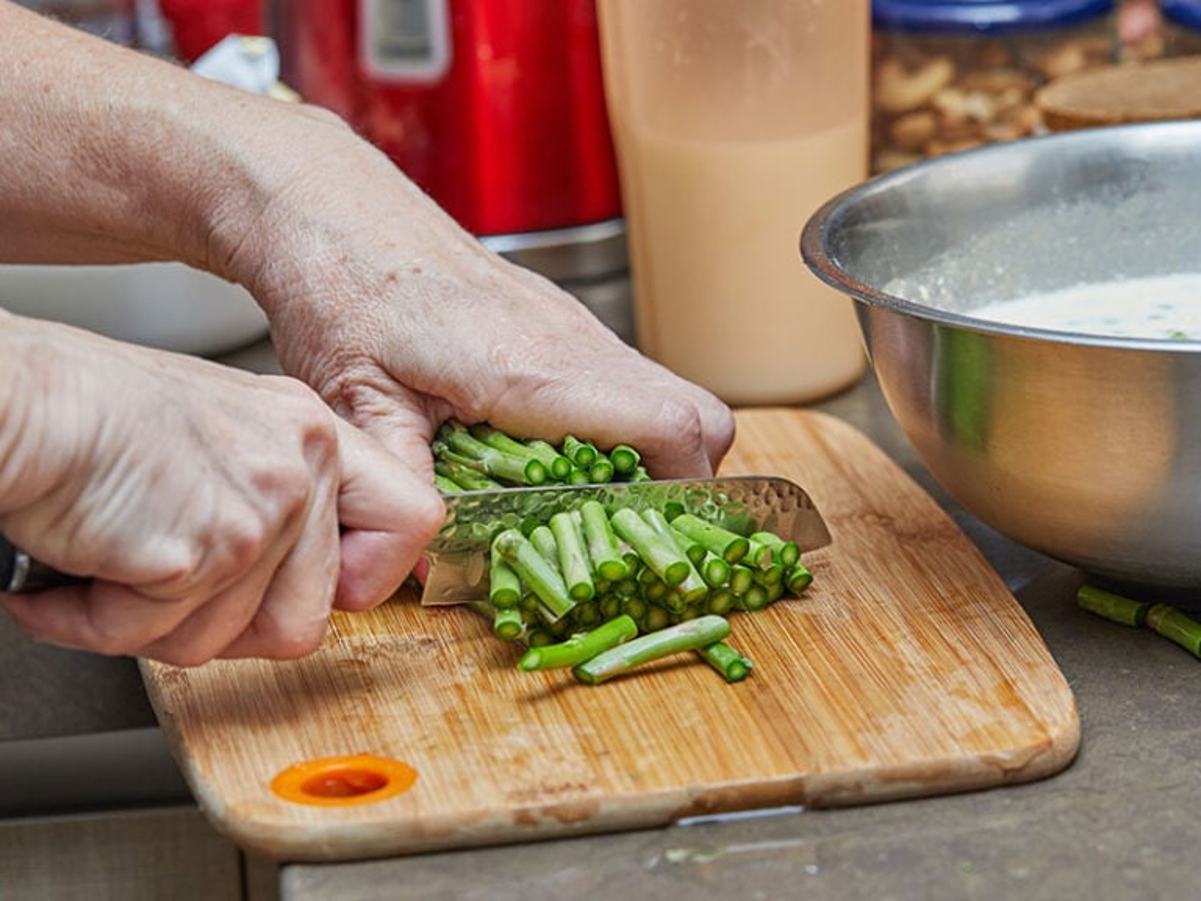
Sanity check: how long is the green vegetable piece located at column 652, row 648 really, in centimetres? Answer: ~5.2 centimeters
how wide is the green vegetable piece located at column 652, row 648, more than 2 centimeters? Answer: no
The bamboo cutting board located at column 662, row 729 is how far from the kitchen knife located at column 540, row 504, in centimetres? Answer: ~10.5 centimeters
